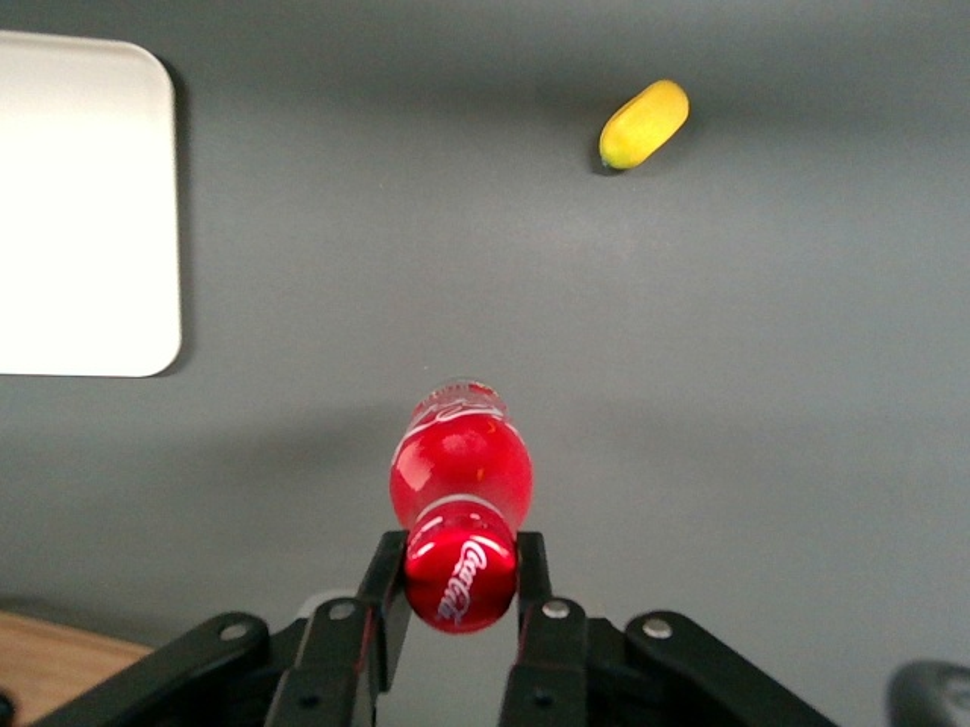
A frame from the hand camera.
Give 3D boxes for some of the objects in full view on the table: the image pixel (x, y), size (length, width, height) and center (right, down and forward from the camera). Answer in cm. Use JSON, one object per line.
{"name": "yellow mango", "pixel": [641, 126], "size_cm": [8.0, 4.3, 4.8], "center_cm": [12.9, -19.9, 49.2]}

